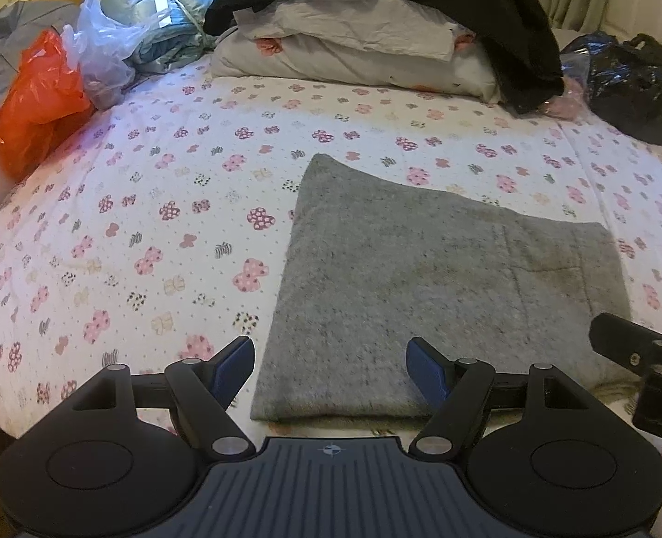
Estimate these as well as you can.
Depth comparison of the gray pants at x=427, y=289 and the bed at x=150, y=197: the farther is the bed.
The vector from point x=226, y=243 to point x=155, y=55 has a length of 68.0 centimetres.
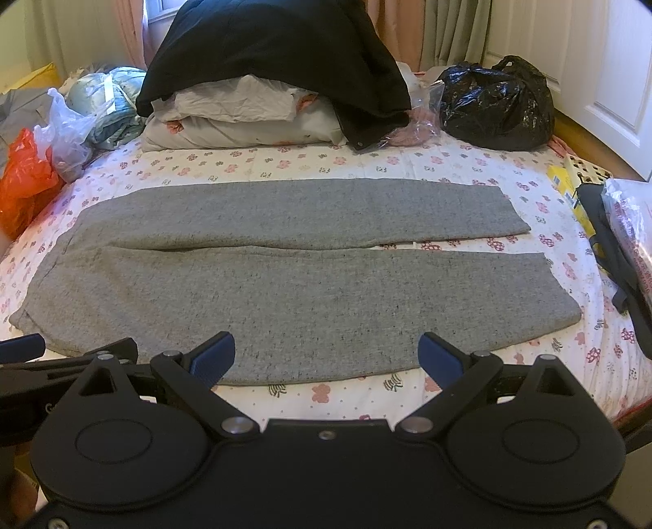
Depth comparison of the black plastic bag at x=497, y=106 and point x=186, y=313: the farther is the black plastic bag at x=497, y=106.
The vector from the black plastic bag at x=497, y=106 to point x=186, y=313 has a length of 76.8 centimetres.
